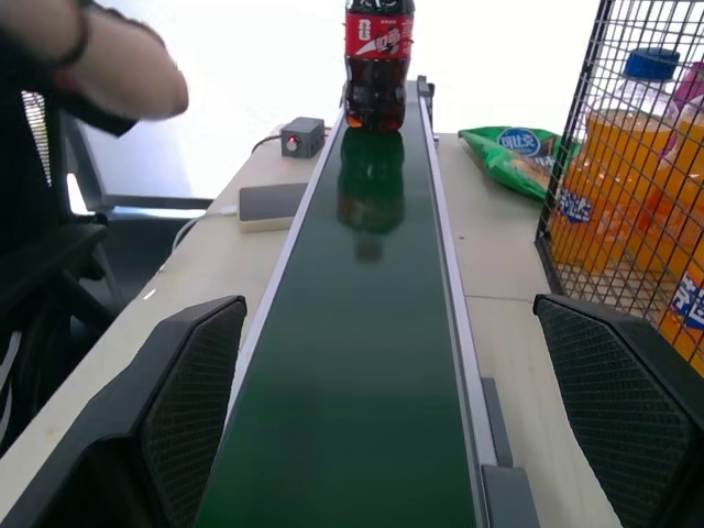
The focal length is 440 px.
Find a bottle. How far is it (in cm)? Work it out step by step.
Location: (377, 59)
Opposite edges: (347, 66), (408, 66)
Span in pixels = 408 - 347 = 61 px
Actual span: about 5.5 cm
Distance = focal length * actual span / span in pixels = 440 * 5.5 / 61 = 39.7 cm
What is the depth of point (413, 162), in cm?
35.3
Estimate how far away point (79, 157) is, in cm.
99.4
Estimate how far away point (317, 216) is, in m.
0.275
